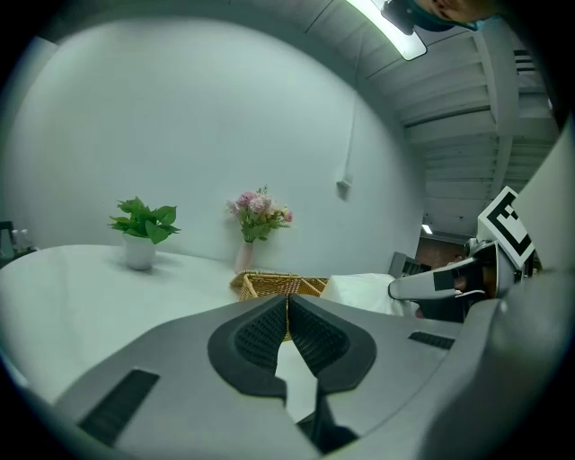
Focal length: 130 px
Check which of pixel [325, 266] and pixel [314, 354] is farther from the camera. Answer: Pixel [325, 266] is farther.
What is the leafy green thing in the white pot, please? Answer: A potted plant.
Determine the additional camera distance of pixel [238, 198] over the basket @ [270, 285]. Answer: by 7.1 centimetres
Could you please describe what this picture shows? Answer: A gripper with black fingers reaches over a white table that holds a potted green plant, a vase of flowers, a wicker basket and a white cloth-like item, with another robotic device at the right.
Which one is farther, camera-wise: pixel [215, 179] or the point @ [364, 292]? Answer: Pixel [215, 179] is more distant.
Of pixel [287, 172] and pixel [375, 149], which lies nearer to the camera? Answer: Pixel [287, 172] is in front.
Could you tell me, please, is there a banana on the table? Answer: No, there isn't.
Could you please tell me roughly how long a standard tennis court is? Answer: A standard tennis court is about 23.8 metres (78 feet) long.
